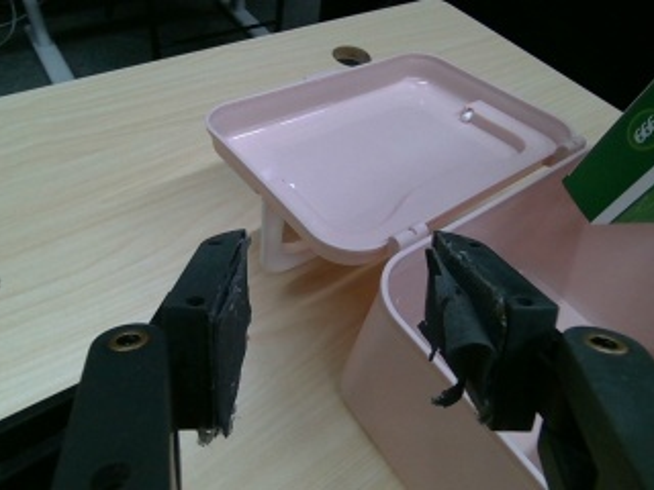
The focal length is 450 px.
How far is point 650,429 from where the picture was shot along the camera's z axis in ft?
0.182

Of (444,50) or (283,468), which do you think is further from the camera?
(444,50)

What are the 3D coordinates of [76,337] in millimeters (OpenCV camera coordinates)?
(-167, 62, 286)

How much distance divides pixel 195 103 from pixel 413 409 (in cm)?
37.4

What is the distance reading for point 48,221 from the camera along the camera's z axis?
13.23 inches

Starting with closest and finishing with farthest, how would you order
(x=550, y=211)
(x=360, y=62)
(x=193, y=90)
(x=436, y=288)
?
(x=436, y=288), (x=550, y=211), (x=193, y=90), (x=360, y=62)

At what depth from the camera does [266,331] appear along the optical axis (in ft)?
1.024

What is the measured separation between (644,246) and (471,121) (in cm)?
14.6

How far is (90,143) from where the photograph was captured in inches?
15.51

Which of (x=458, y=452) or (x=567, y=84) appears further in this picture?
(x=567, y=84)

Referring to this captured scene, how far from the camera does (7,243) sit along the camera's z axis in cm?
31.8

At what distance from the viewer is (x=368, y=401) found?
25.4 cm

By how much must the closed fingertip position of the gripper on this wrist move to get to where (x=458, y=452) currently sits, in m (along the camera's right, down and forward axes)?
(0.055, 0.084, 0.084)

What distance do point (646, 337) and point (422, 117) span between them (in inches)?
8.97

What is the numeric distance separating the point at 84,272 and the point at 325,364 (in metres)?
0.188

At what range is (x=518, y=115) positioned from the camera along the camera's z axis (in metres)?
0.338

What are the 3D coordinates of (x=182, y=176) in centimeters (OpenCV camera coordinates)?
(-12.8, -6.1, 38.8)

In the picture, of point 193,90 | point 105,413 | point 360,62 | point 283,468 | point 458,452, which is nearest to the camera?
point 105,413

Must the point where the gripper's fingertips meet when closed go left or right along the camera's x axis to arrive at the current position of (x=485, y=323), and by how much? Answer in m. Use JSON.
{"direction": "right", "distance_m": 0.026}

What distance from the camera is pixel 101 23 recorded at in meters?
1.610

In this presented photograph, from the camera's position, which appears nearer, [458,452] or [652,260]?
[458,452]

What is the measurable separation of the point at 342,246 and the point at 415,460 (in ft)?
0.400

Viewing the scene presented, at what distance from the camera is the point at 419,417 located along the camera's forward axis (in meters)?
0.213

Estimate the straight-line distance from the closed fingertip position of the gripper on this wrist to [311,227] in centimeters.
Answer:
11.5

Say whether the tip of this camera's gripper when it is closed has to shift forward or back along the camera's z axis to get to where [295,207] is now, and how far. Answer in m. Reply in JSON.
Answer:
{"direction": "forward", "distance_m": 0.128}

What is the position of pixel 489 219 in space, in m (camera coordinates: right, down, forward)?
(0.089, -0.014, 0.250)

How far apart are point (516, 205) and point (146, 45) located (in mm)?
1679
